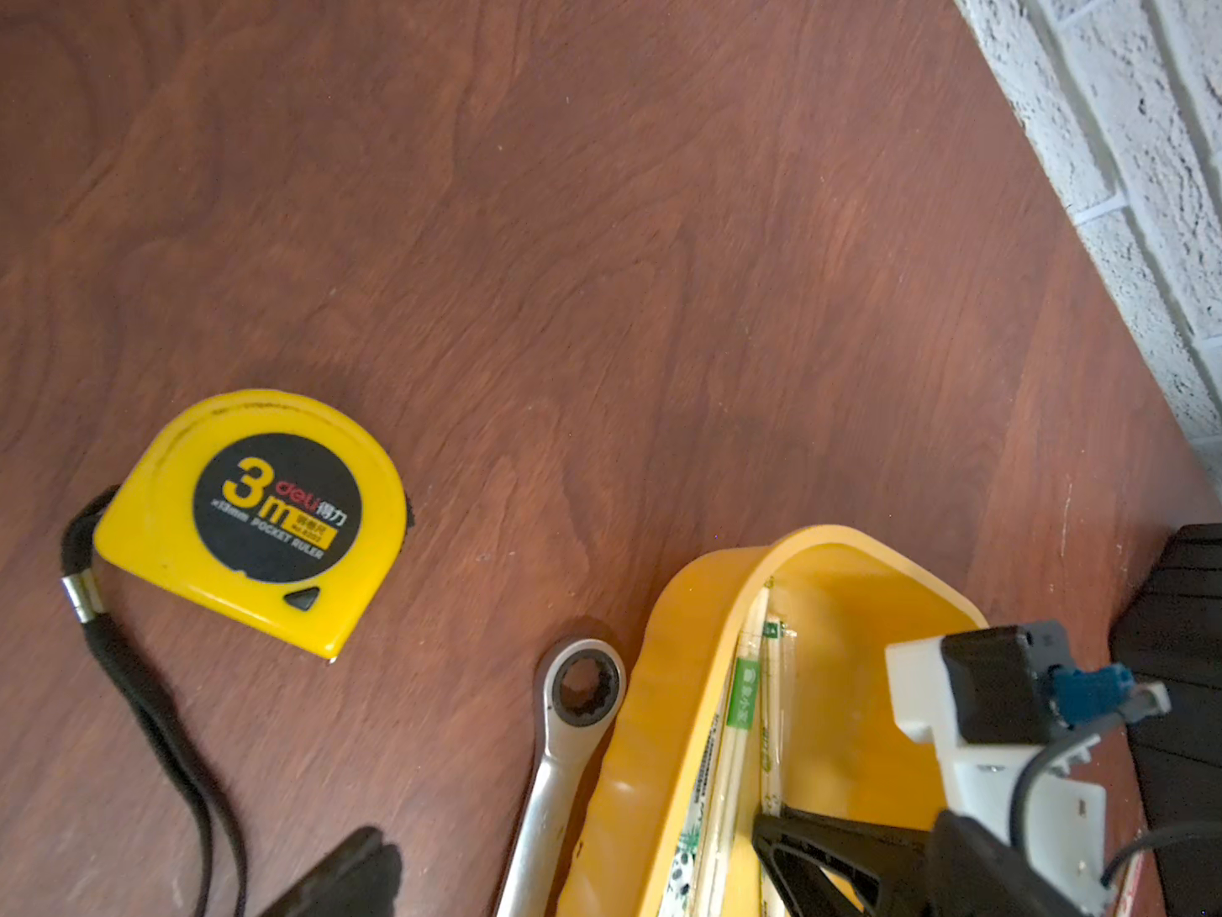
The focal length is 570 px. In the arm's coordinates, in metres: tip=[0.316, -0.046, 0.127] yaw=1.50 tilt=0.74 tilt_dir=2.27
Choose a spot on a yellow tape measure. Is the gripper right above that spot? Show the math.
Yellow tape measure: at (259, 515)
Where the gripper would land: (489, 676)
Gap right in the picture: about -0.062 m
Gap up in the picture: about 0.050 m
Picture right, in the arm's axes = (cos(yaw), sin(yaw)) = (cos(1.50), sin(1.50)) = (0.071, 0.997)
Picture up, in the arm's axes = (-sin(yaw), cos(yaw)) = (-0.997, 0.071)
Move = gap right * picture right + gap up * picture up = -0.062 * (0.071, 0.997) + 0.050 * (-0.997, 0.071) = (-0.054, -0.058) m
Goal = tip + move = (0.316, -0.046) + (-0.054, -0.058) = (0.262, -0.104) m
Distance to move = sqrt((-0.054)^2 + (-0.058)^2) = 0.079 m
Lined up (within 0.02 m)? 0.079 >= 0.02, so no
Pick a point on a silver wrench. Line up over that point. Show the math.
Silver wrench: at (584, 677)
Where the gripper would land: (489, 676)
Gap right in the picture: about 0.034 m
Gap up in the picture: about -0.006 m
Picture right, in the arm's axes = (cos(yaw), sin(yaw)) = (cos(1.50), sin(1.50)) = (0.071, 0.997)
Picture up, in the arm's axes = (-sin(yaw), cos(yaw)) = (-0.997, 0.071)
Move = gap right * picture right + gap up * picture up = 0.034 * (0.071, 0.997) + (-0.006) * (-0.997, 0.071) = (0.008, 0.033) m
Goal = tip + move = (0.316, -0.046) + (0.008, 0.033) = (0.324, -0.013) m
Distance to move = sqrt(0.008^2 + 0.033^2) = 0.034 m
Lined up to begin with (within 0.02 m)? 0.034 >= 0.02, so no
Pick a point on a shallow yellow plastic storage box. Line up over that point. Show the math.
Shallow yellow plastic storage box: at (859, 599)
Where the gripper would land: (489, 676)
Gap right in the picture: about 0.156 m
Gap up in the picture: about 0.015 m
Picture right, in the arm's axes = (cos(yaw), sin(yaw)) = (cos(1.50), sin(1.50)) = (0.071, 0.997)
Picture up, in the arm's axes = (-sin(yaw), cos(yaw)) = (-0.997, 0.071)
Move = gap right * picture right + gap up * picture up = 0.156 * (0.071, 0.997) + 0.015 * (-0.997, 0.071) = (-0.004, 0.157) m
Goal = tip + move = (0.316, -0.046) + (-0.004, 0.157) = (0.312, 0.111) m
Distance to move = sqrt((-0.004)^2 + 0.157^2) = 0.157 m
Lined up to begin with (within 0.02 m)? 0.157 >= 0.02, so no
